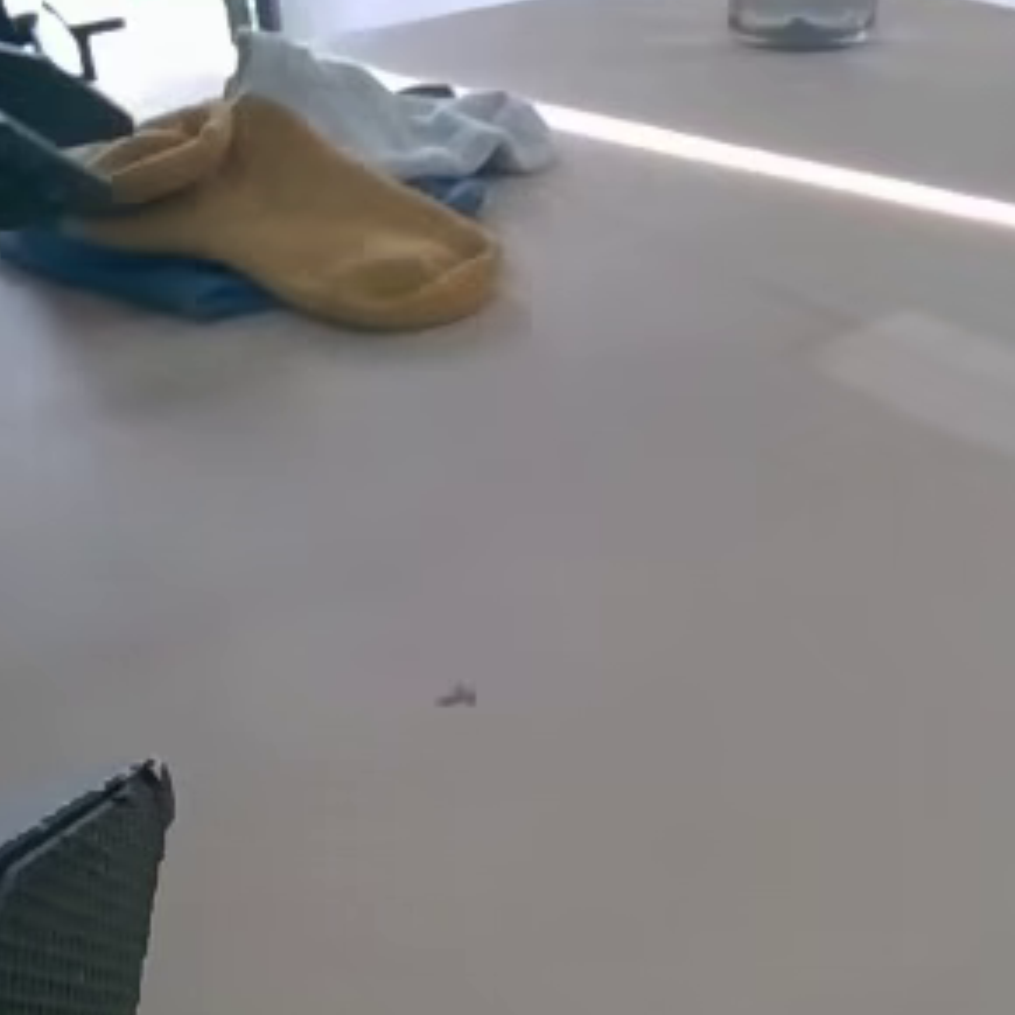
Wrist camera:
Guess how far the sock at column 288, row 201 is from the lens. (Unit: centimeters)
51
